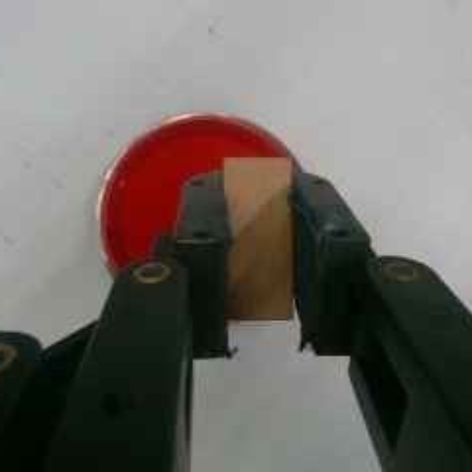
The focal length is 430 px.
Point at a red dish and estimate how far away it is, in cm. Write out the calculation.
Pixel: (181, 152)
Edge pixels: (100, 228), (248, 123)
Apparent size = √((248 − 100)² + (228 − 123)²) = 181 px
Physical size ≈ 6.6 cm
Depth = focal length × physical size / apparent size = 430 × 6.6 / 181 = 15.7 cm
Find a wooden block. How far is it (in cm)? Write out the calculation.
Pixel: (256, 177)
Edge pixels: (258, 160), (258, 319)
Apparent size = 319 − 160 = 159 px
Physical size ≈ 3.8 cm
Depth = focal length × physical size / apparent size = 430 × 3.8 / 159 = 10.3 cm
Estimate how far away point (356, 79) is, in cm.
17.5
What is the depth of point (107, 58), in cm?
17.8
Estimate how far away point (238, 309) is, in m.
0.102
